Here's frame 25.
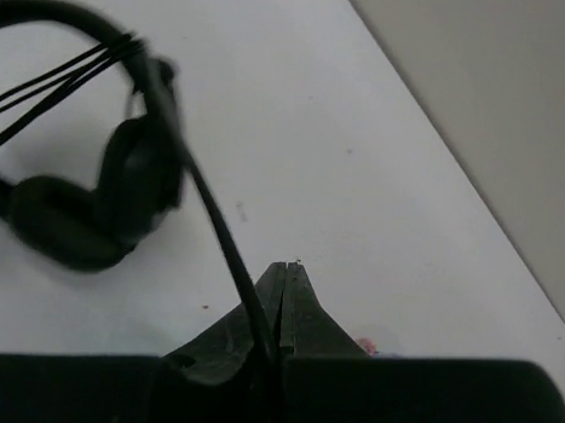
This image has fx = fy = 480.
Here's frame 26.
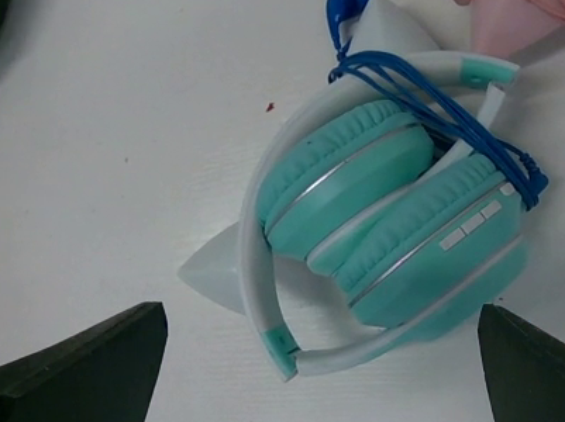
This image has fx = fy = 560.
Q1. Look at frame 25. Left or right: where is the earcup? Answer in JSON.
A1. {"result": "left"}

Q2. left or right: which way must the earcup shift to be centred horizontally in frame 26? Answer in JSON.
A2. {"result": "left"}

